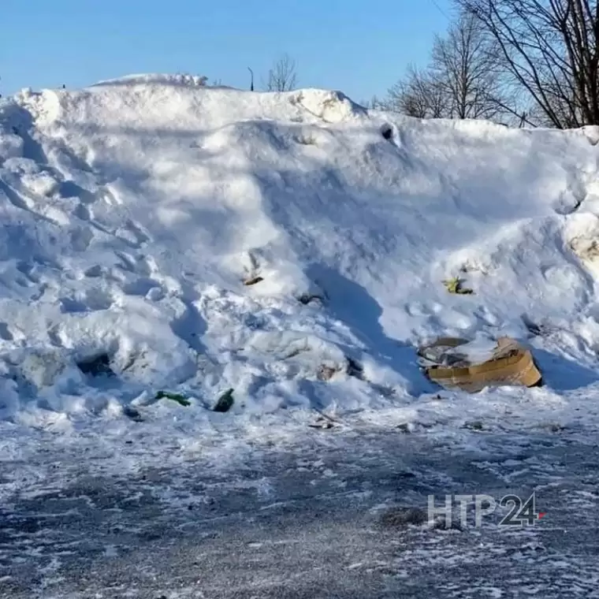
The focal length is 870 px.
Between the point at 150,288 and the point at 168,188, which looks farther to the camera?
the point at 168,188

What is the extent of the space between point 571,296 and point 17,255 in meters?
5.80

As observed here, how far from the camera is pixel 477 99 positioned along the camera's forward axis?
1059 inches

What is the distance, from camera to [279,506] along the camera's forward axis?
4773mm

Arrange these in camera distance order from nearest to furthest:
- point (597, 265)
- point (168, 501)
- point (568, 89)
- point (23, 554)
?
point (23, 554) < point (168, 501) < point (597, 265) < point (568, 89)

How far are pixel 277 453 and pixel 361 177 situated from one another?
18.3 feet

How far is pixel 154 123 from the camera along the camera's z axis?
10.7 meters

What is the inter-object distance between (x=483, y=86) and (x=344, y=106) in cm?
1712

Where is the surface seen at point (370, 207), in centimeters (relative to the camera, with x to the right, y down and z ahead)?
(84, -109, 1026)

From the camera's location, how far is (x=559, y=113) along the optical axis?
54.1 ft

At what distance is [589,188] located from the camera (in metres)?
10.9

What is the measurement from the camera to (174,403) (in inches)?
260

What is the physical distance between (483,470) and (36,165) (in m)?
6.50

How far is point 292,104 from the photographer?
11352mm

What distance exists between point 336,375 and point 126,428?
1.90 meters

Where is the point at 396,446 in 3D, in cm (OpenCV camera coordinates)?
(66, 99, 586)

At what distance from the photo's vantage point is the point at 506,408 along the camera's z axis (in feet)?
22.2

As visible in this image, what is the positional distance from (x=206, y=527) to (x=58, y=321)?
3560 mm

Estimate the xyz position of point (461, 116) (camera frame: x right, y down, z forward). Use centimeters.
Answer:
(653, -739, 3497)

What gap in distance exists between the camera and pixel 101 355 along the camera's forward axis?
7.23m

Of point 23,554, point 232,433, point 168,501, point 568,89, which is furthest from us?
point 568,89

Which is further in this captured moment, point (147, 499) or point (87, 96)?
point (87, 96)
